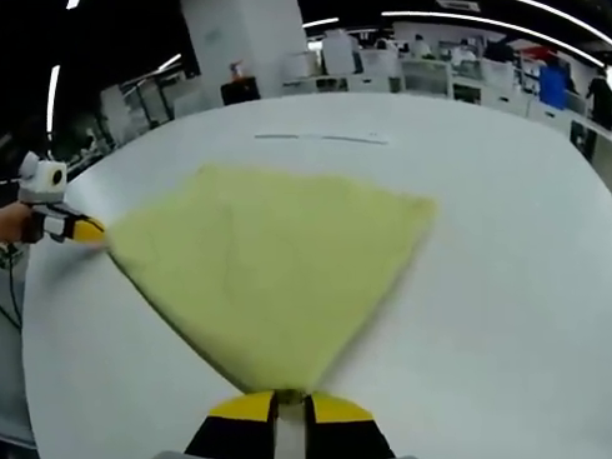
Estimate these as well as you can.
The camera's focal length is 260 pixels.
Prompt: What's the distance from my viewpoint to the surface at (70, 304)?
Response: ~20.3 centimetres.

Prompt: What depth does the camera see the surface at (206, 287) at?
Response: ~17.8 centimetres.

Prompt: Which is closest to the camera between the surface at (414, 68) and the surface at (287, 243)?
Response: The surface at (287, 243).

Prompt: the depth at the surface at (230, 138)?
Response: ~60.3 centimetres.

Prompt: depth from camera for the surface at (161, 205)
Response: ~33.6 centimetres.

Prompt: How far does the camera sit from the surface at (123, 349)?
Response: ~14.9 centimetres.

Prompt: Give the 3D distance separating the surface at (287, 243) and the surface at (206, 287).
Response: ~6.9 centimetres.

